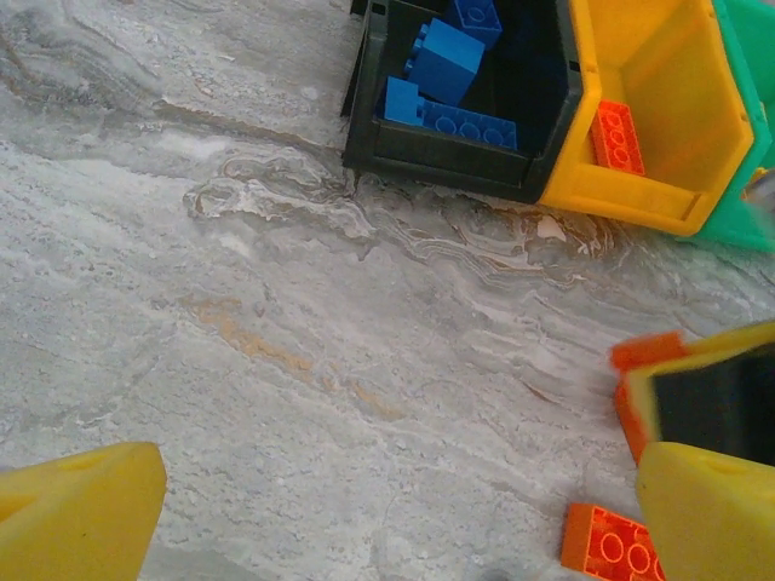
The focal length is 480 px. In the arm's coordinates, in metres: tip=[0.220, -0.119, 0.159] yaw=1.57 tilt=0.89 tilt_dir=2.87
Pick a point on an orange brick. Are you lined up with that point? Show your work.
Orange brick: pixel (616, 134)
Spot straight below the gripper: (303, 482)
Error right in the image ≈ 0.209 m
Error up in the image ≈ 0.238 m
Image right, in the arm's axes = (cos(yaw), sin(yaw)) = (cos(1.57), sin(1.57)) = (0.001, 1.000)
Image up, in the arm's axes = (-sin(yaw), cos(yaw)) = (-1.000, 0.001)
Move = error right × image right + error up × image up = 0.209 × (0.001, 1.000) + 0.238 × (-1.000, 0.001) = (-0.238, 0.209) m
Target = tip + move = (0.220, -0.119) + (-0.238, 0.209) = (-0.018, 0.090) m
Length of the move = √((-0.238)² + 0.209²) = 0.317 m
Lined up (within 0.02 m)? 0.317 ≥ 0.02, so no
